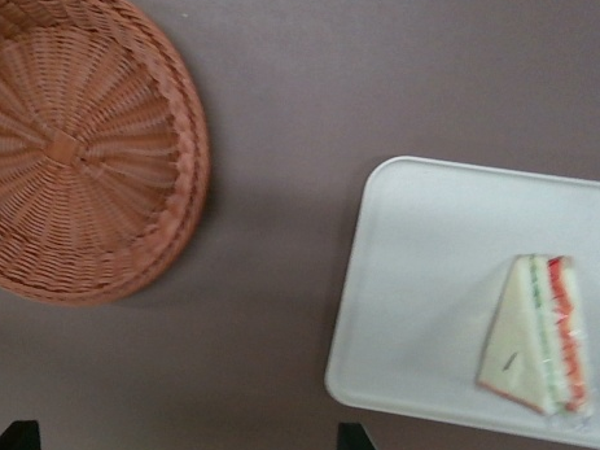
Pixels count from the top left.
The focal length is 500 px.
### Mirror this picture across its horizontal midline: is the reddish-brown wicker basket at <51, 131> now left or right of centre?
left

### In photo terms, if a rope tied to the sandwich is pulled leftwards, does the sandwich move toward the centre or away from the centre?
toward the centre

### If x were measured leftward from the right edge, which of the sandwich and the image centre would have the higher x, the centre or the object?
the centre

